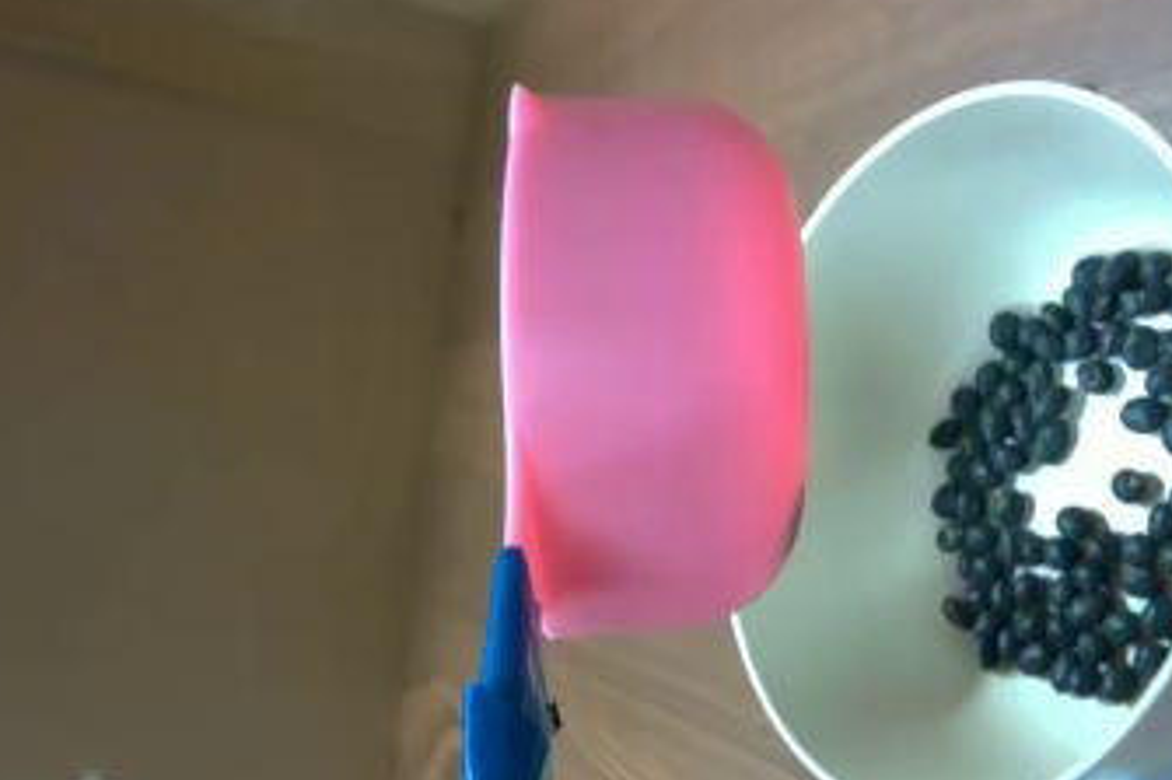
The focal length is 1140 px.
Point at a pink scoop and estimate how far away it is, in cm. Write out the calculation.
Location: (655, 271)
Edge pixels: (654, 103), (654, 627)
Size in pixels = 627 − 103 = 524 px
Physical size ≈ 6.4 cm
Distance = focal length × physical size ÷ size in pixels = 1140 × 6.4 ÷ 524 = 13.9 cm
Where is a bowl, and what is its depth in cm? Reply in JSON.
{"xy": [1026, 180], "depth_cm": 27.5}
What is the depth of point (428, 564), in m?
1.004
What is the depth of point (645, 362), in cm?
12.7
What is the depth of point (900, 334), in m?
0.329
